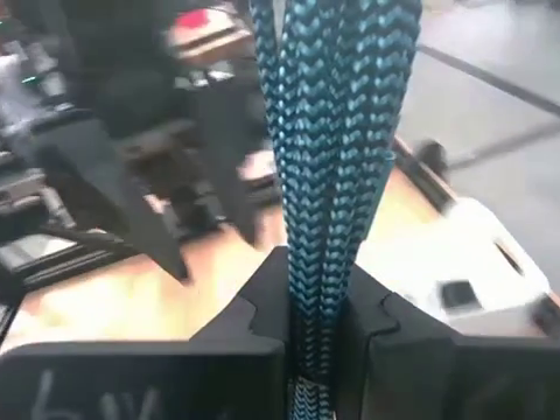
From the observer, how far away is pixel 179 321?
52.5 centimetres

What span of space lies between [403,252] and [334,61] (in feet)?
1.462

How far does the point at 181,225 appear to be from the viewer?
0.669m

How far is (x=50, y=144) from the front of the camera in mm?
155

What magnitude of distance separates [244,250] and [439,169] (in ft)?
1.083

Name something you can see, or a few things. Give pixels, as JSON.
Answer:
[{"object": "teal braided cable", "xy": [331, 128]}]

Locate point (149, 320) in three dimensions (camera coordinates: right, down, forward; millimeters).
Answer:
(-189, 160, 541)

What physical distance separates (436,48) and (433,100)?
2.813 ft

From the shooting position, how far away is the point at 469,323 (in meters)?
0.344

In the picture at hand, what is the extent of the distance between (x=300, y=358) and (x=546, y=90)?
8.360 ft

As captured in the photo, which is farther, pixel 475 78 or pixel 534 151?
pixel 475 78

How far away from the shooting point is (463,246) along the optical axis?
0.467 m

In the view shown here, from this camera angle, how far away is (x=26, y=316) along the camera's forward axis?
62.5cm

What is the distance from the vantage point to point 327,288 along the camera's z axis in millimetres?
71

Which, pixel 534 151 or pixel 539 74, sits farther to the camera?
pixel 539 74

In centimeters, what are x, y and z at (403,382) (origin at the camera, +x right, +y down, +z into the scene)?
(1.6, 2.3, 5.1)

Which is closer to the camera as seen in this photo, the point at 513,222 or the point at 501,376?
the point at 501,376

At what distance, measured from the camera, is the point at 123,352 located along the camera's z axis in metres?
0.035
